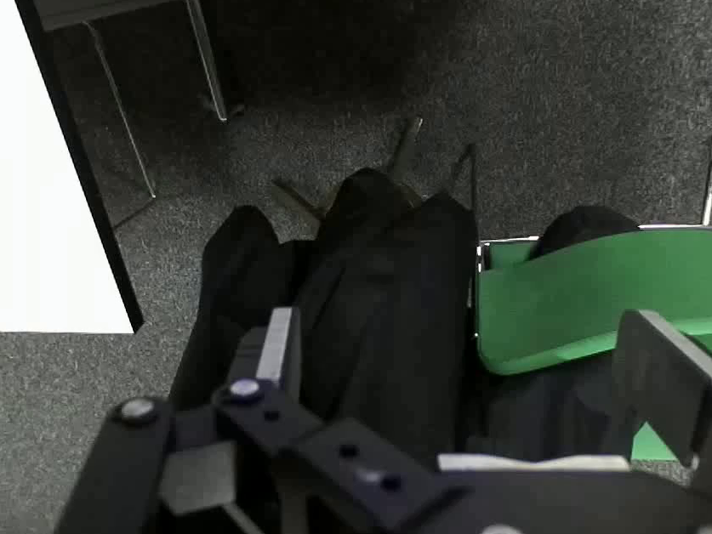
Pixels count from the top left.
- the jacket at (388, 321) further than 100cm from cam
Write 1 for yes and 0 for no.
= 0
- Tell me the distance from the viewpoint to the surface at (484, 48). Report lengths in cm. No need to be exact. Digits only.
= 116
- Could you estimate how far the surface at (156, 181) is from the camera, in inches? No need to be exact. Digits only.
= 57
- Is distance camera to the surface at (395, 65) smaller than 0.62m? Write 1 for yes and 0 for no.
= 0
